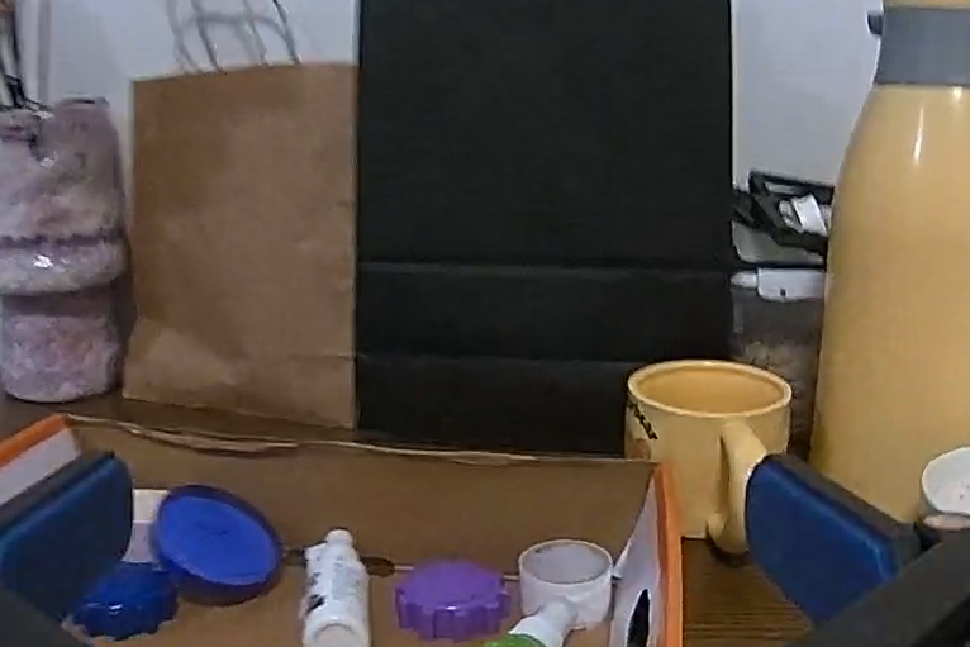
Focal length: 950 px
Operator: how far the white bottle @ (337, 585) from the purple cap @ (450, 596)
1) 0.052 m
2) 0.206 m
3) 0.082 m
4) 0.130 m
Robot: 1
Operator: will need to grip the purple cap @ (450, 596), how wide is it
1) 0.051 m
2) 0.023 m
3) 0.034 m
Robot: 1
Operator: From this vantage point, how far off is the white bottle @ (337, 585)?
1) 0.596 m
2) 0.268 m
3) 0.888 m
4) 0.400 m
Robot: 4
